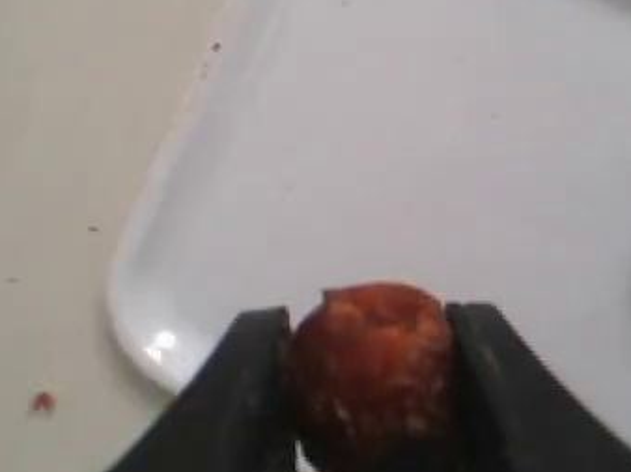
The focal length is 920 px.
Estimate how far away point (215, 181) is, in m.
0.295
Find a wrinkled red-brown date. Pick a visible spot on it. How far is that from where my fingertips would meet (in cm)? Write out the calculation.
Where the fingertips would meet: at (365, 374), depth ≈ 12.0 cm
Wrinkled red-brown date: at (376, 349), depth ≈ 10.1 cm
Forward = object depth - fingertip depth = 10.1 - 12.0 = -1.9 cm
Right of the fingertips ≈ 0.1 cm
Down from the fingertips ≈ -0.8 cm
Total distance = √(forward² + right² + down²) = √((-1.9)² + 0.1² + (-0.8)²) = 2.1 cm
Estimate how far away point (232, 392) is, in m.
0.093
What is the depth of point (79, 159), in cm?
31.0
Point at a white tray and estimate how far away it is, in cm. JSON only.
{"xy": [471, 86], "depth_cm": 27.2}
